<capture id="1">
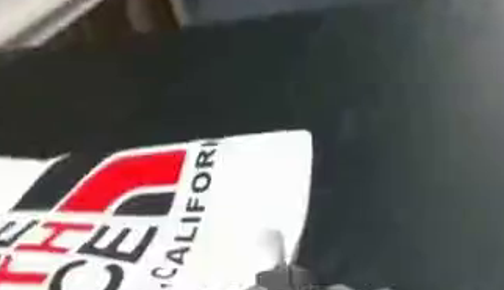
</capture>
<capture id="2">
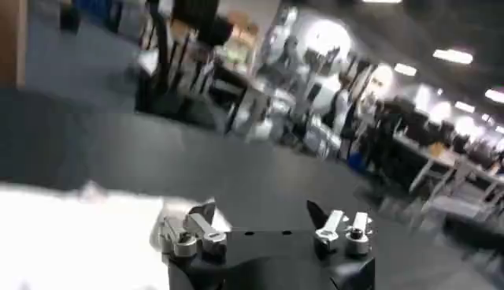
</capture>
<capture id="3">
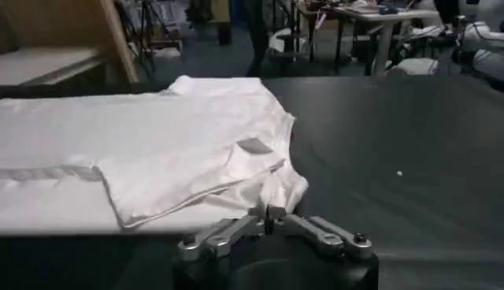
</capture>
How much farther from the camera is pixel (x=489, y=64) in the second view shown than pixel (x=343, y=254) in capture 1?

153.0 inches

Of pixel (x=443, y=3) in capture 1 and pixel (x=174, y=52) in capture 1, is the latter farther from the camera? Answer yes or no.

Yes

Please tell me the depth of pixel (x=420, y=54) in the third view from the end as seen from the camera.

About 15.5 inches

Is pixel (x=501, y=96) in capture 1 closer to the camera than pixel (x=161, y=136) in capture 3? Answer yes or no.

Yes

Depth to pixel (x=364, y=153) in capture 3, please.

About 12.7 inches

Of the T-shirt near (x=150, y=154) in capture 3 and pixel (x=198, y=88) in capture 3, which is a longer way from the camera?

Pixel (x=198, y=88) in capture 3

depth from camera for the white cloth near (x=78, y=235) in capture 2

About 9.8 inches

